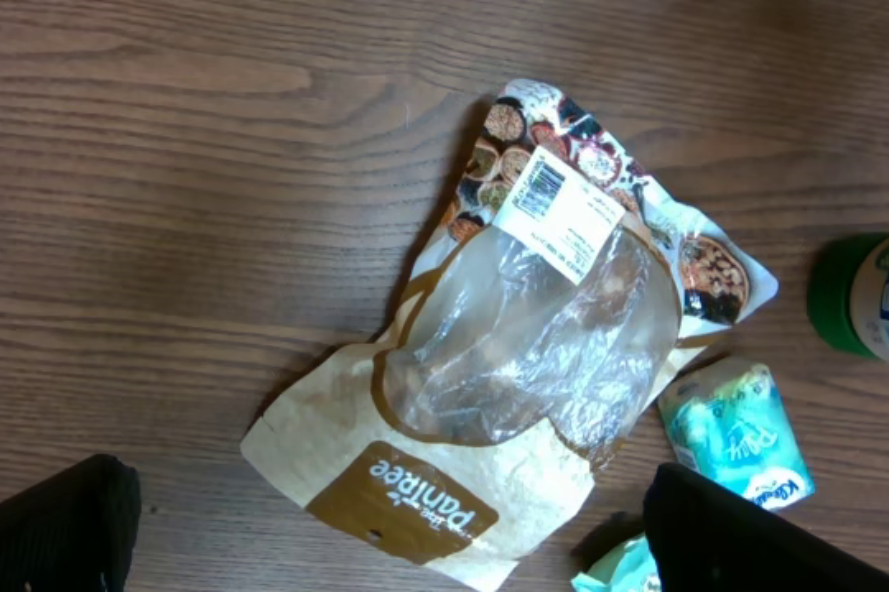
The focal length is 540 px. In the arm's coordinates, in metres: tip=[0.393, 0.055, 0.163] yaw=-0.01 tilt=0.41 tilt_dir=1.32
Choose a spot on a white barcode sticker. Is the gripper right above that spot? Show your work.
White barcode sticker: pixel (558, 214)
Spot straight below the gripper: (351, 353)
Gap right in the picture: about 0.084 m
Gap up in the picture: about 0.062 m
Picture right, in the arm's axes = (cos(yaw), sin(yaw)) = (cos(-0.01), sin(-0.01)) = (1.000, -0.010)
Picture up, in the arm's axes = (-sin(yaw), cos(yaw)) = (0.010, 1.000)
Move = gap right * picture right + gap up * picture up = 0.084 * (1.000, -0.010) + 0.062 * (0.010, 1.000) = (0.085, 0.061) m
New position = tip + move = (0.393, 0.055) + (0.085, 0.061) = (0.478, 0.116) m
Distance to move = sqrt(0.085^2 + 0.061^2) = 0.105 m
Lined up (within 0.02 m)? 0.105 >= 0.02, so no
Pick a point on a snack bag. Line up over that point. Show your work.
Snack bag: pixel (438, 441)
Spot straight below the gripper: (351, 353)
Gap right in the picture: about 0.035 m
Gap up in the picture: about -0.034 m
Picture right, in the arm's axes = (cos(yaw), sin(yaw)) = (cos(-0.01), sin(-0.01)) = (1.000, -0.010)
Picture up, in the arm's axes = (-sin(yaw), cos(yaw)) = (0.010, 1.000)
Move = gap right * picture right + gap up * picture up = 0.035 * (1.000, -0.010) + (-0.034) * (0.010, 1.000) = (0.035, -0.034) m
New position = tip + move = (0.393, 0.055) + (0.035, -0.034) = (0.428, 0.021) m
Distance to move = sqrt(0.035^2 + (-0.034)^2) = 0.049 m
Lined up to begin with (within 0.02 m)? 0.049 >= 0.02, so no
